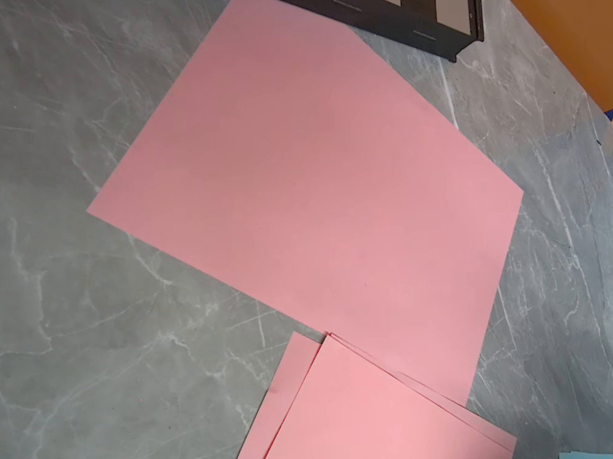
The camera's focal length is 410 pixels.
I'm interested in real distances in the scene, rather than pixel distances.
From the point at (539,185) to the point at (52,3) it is 40.6 cm.
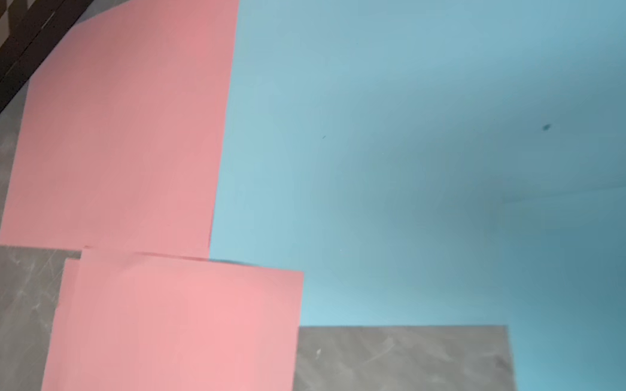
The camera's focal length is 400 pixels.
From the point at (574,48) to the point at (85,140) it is 36.0 cm.
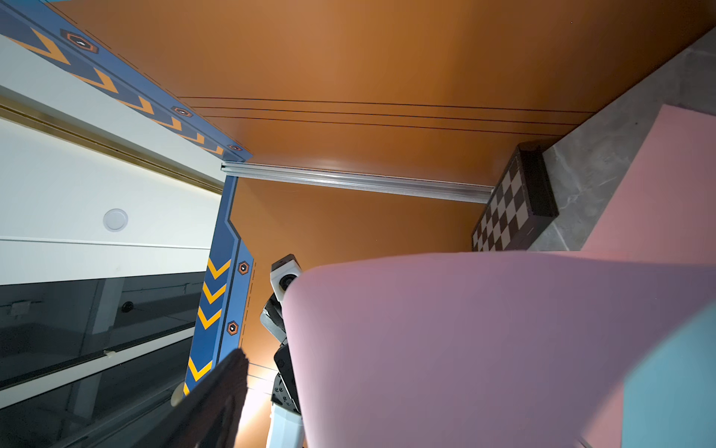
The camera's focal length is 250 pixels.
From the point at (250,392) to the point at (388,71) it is 97.2 cm.
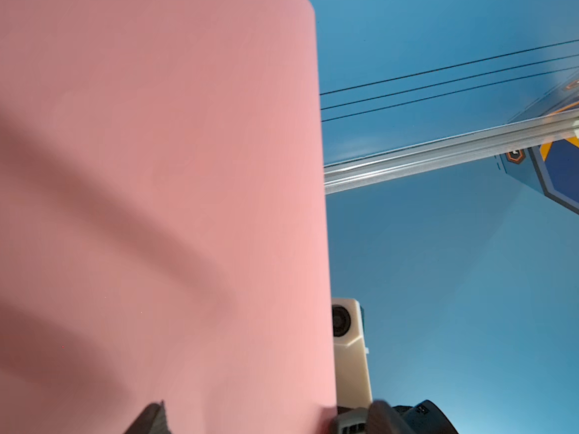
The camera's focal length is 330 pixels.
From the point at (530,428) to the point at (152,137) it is 82.0 cm.
